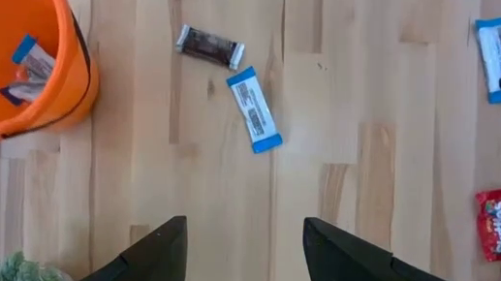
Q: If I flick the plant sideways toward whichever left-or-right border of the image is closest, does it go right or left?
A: left
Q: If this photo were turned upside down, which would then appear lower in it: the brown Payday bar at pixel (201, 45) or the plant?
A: the brown Payday bar
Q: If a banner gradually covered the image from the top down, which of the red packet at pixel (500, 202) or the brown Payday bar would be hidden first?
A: the brown Payday bar
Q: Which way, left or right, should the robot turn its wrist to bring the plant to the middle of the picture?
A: left
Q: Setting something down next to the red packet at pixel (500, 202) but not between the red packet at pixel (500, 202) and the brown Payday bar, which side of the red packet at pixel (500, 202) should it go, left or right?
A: right
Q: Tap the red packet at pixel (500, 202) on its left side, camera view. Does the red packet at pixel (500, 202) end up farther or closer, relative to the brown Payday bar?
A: farther
